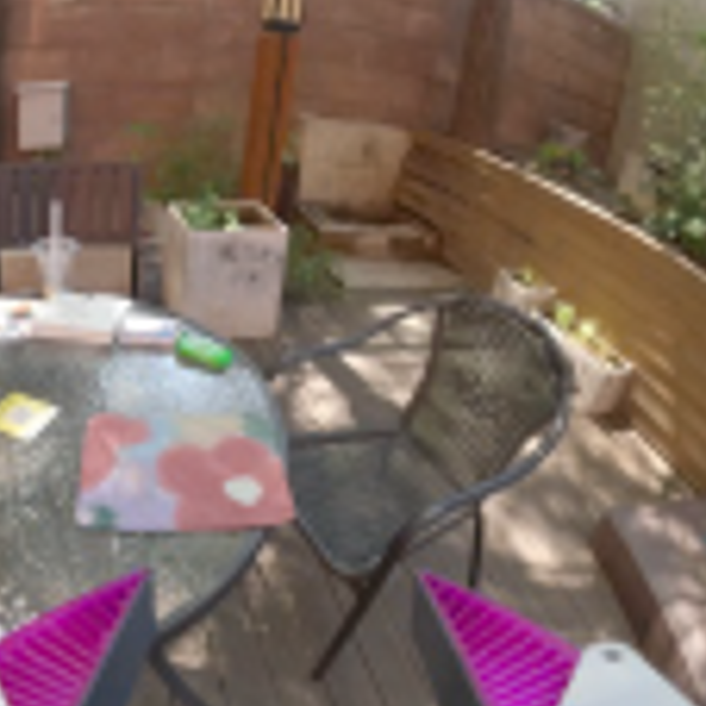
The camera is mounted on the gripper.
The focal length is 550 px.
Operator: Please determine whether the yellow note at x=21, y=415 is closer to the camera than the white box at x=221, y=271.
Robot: Yep
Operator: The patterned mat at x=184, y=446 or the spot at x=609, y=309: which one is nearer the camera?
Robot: The patterned mat at x=184, y=446 is closer.
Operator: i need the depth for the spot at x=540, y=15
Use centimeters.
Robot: 393.8 cm, roughly.
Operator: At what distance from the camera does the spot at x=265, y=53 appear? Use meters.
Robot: Looks like 2.282 m.
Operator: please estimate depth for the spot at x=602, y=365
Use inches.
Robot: Roughly 93.5 in from the viewpoint.
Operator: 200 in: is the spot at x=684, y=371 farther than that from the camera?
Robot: Nope
